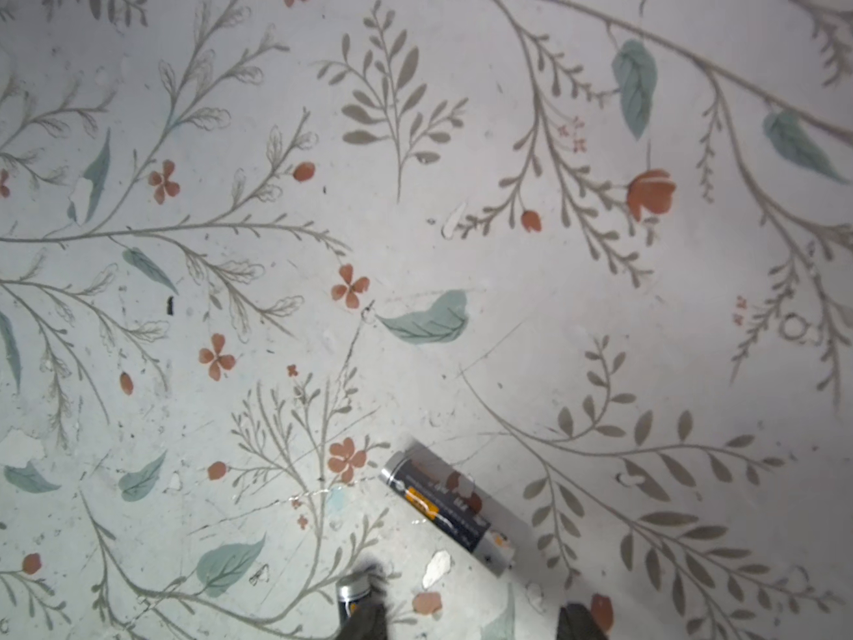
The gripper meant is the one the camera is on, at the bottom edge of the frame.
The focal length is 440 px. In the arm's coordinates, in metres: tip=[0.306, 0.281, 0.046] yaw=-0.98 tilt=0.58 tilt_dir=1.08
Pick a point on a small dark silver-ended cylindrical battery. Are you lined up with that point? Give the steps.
Small dark silver-ended cylindrical battery: at (352, 586)
Going straight down, the gripper lands at: (497, 575)
Offset right in the picture ≈ -0.043 m
Offset up in the picture ≈ -0.007 m
Picture right, in the arm's axes = (cos(yaw), sin(yaw)) = (cos(-0.98), sin(-0.98)) = (0.557, -0.830)
Picture up, in the arm's axes = (-sin(yaw), cos(yaw)) = (0.830, 0.557)
Move = offset right · picture right + offset up · picture up = -0.043 · (0.557, -0.830) + (-0.007) · (0.830, 0.557) = (-0.030, 0.032) m
Target = tip + move = (0.306, 0.281) + (-0.030, 0.032) = (0.276, 0.313) m
Distance to move = √((-0.030)² + 0.032²) = 0.044 m
Lined up (within 0.02 m)? 0.044 ≥ 0.02, so no
